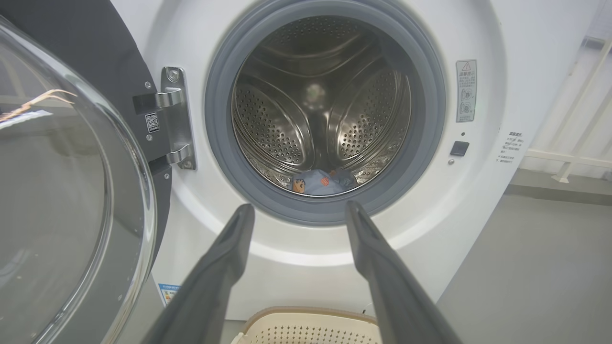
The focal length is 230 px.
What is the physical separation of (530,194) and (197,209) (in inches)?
65.76

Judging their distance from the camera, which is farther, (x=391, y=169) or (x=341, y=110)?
(x=341, y=110)

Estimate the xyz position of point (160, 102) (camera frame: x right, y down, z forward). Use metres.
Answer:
(-0.172, -0.095, 0.274)

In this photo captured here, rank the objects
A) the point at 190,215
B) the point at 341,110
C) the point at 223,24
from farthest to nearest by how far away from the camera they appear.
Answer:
the point at 341,110 → the point at 190,215 → the point at 223,24

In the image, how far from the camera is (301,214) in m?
0.405

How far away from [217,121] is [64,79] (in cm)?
18.1

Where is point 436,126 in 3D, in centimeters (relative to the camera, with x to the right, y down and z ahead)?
(18.5, -7.8, 32.9)

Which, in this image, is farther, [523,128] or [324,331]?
[324,331]

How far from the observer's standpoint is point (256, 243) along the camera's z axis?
423 millimetres

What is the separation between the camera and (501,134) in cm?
31.7

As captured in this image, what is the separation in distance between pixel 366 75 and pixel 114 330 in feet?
2.233

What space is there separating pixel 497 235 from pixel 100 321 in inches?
47.60

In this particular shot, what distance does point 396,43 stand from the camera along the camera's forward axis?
0.280 metres

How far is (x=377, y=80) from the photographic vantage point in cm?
63.7

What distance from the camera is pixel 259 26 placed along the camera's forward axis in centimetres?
26.7

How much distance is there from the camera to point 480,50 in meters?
0.282

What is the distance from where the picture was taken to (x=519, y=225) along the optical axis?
100.4cm

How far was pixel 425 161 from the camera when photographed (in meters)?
0.354

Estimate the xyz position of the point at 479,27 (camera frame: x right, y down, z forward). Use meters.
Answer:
(0.207, -0.183, 0.268)

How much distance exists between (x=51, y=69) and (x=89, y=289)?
19.3 cm

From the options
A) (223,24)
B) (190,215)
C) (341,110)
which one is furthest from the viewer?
(341,110)

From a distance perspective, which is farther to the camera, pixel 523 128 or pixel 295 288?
pixel 295 288

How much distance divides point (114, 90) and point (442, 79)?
0.369 m
